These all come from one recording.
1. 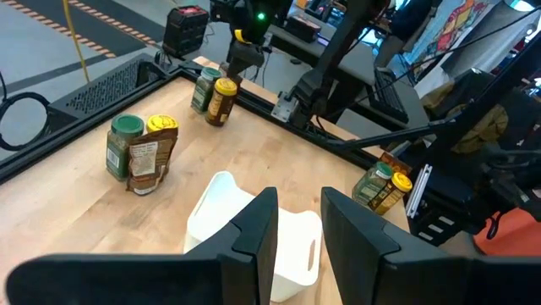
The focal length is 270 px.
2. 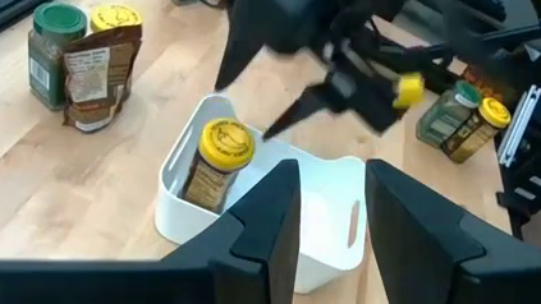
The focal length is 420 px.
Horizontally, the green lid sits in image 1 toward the left.
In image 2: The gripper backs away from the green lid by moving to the right.
